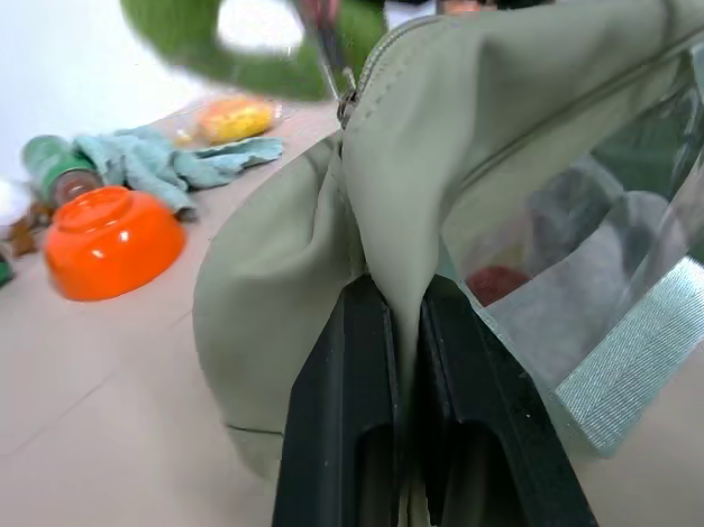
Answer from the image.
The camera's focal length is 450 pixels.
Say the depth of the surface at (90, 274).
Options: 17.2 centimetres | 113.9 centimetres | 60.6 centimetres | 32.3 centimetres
32.3 centimetres
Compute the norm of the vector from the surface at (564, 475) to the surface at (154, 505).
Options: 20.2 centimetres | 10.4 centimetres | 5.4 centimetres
20.2 centimetres
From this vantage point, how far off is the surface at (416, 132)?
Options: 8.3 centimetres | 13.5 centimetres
8.3 centimetres
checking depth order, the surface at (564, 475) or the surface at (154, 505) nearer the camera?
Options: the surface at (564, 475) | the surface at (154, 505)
the surface at (564, 475)
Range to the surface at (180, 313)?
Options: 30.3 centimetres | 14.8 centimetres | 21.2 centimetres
30.3 centimetres
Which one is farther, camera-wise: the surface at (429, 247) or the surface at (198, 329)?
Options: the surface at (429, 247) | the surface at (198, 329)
the surface at (198, 329)
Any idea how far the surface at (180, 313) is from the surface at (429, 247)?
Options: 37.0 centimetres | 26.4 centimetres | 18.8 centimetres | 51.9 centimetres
26.4 centimetres
